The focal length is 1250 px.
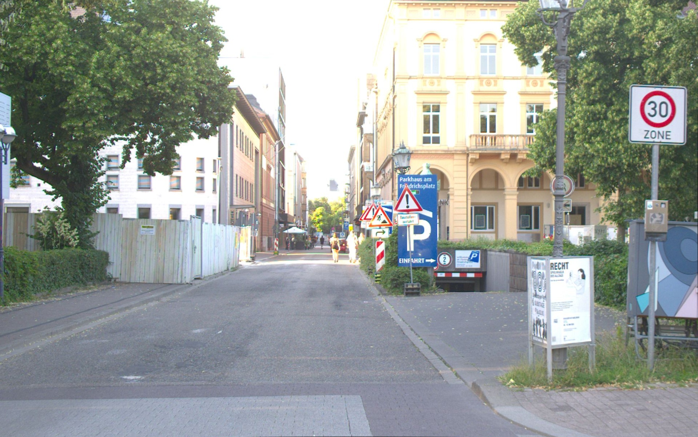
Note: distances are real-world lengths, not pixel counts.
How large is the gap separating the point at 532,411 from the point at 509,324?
12.1 metres

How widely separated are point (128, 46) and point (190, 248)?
7520mm

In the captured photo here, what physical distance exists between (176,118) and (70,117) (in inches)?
165

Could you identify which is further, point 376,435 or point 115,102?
point 115,102

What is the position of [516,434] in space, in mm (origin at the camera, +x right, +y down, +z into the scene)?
(1370, 1770, 10072)

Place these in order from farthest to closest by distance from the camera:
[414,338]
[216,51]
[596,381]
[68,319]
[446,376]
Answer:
[216,51] > [68,319] > [414,338] > [446,376] > [596,381]

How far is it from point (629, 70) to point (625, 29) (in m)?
1.92

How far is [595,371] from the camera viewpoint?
41.8 feet

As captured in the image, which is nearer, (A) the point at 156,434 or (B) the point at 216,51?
(A) the point at 156,434

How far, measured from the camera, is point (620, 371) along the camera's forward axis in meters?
13.0

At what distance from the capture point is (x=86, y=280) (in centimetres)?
3404

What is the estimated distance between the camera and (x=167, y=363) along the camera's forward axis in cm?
1617

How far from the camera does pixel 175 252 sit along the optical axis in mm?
39349

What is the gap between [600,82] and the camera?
45479 mm

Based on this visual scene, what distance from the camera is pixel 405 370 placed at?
1539 cm

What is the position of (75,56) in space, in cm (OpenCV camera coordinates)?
(-717, -414, 3293)

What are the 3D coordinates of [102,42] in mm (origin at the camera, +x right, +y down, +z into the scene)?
(-6922, -4830, 35325)

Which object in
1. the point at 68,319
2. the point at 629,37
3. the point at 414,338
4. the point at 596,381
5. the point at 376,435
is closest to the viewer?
the point at 376,435

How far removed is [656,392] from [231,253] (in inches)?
1598

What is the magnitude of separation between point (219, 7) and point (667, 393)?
2925cm

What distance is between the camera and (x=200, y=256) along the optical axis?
131 feet

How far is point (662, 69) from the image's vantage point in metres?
44.6

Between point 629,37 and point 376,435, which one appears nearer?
point 376,435
